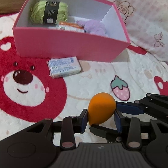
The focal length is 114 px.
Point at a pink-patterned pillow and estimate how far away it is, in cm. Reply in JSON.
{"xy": [159, 30], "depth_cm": 41.1}
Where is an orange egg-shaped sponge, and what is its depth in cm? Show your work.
Location: (101, 108)
Edge pixels: (101, 92), (102, 122)
Size in the image = sqrt((102 - 101)**2 + (122 - 92)**2) = 30 px
Real size ~ 4.1 cm
Distance = focal length * real size / size in the image = 114 * 4.1 / 30 = 15.6 cm
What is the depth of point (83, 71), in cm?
31.4
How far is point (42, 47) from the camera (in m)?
0.23
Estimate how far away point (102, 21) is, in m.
0.41
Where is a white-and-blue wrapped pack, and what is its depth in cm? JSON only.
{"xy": [65, 67], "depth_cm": 27.0}
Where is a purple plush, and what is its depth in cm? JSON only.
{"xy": [94, 27], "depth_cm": 31.1}
